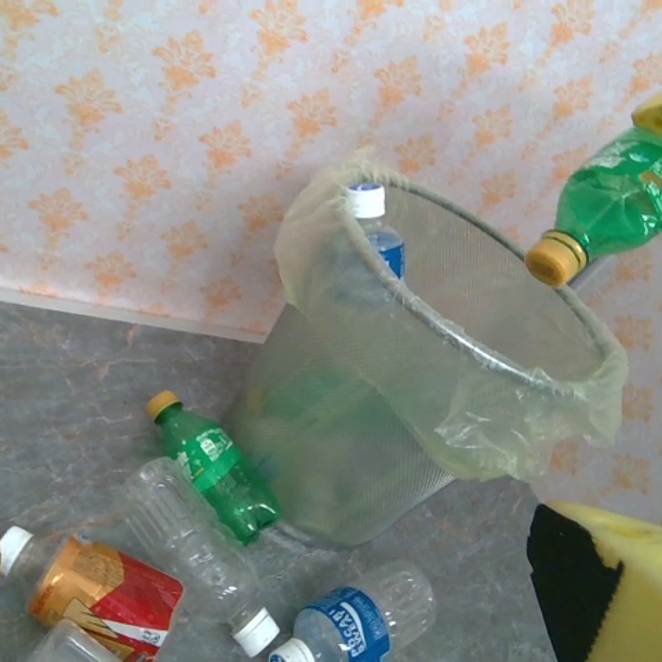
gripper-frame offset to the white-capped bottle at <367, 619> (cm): right 8, down 31, forward 21
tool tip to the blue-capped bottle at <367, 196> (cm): 36
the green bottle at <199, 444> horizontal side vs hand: left
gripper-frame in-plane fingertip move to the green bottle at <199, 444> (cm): left 5, down 23
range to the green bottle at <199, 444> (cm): 48
